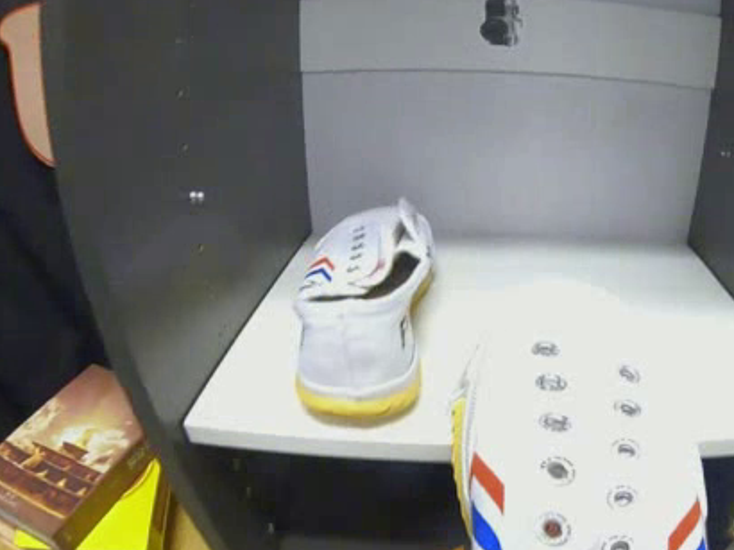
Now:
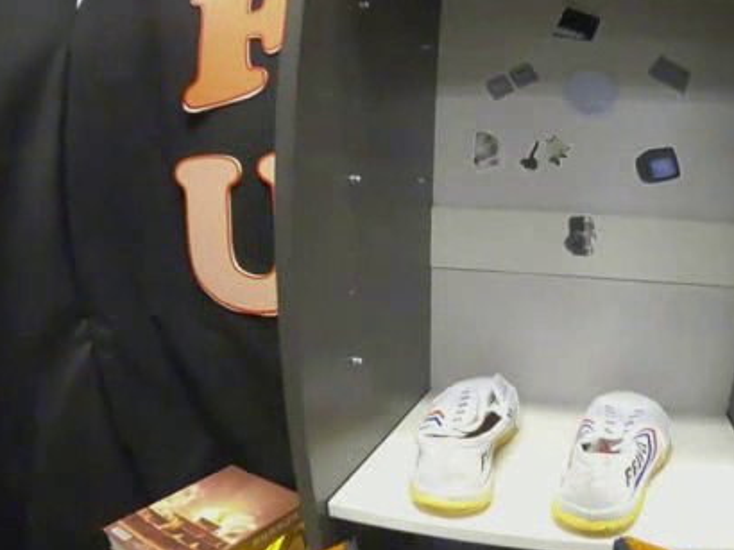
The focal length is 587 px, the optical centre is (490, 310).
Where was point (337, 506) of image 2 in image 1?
[198, 426]
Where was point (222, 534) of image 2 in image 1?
[91, 461]
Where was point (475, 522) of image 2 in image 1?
[398, 429]
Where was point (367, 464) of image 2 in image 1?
[233, 353]
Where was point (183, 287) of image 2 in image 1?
[17, 159]
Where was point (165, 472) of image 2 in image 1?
[36, 387]
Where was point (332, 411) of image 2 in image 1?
[166, 284]
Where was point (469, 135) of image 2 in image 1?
out of view
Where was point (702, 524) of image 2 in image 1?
[710, 403]
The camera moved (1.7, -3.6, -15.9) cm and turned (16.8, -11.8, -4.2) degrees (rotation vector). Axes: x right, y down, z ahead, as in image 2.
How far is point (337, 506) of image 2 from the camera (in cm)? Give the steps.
Same point in image 1: (198, 426)
Lens distortion: too large to triangulate
Depth by eye: about 45.3 cm
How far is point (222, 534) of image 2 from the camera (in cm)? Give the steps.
Same point in image 1: (91, 461)
Lens distortion: too large to triangulate
Depth by eye: about 65.8 cm
